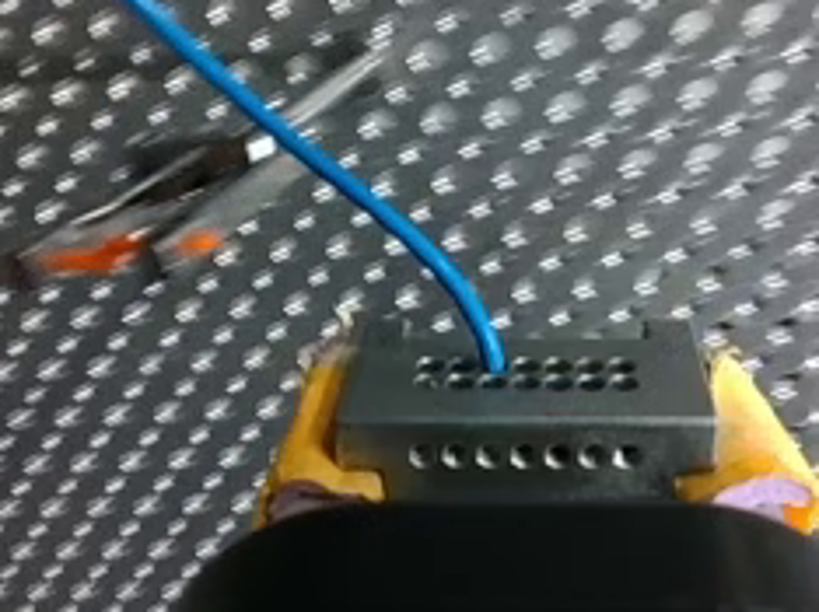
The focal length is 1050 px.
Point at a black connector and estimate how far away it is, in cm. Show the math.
Pixel: (526, 407)
Opposite edges: (334, 409), (712, 414)
Size in the image = √((712 - 334)² + (414 - 409)²) = 378 px
Physical size ≈ 4.4 cm
Depth = focal length × physical size / size in the image = 1050 × 4.4 / 378 = 12.2 cm
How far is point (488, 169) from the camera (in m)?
0.33
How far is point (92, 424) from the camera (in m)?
0.39
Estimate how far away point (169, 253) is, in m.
0.17
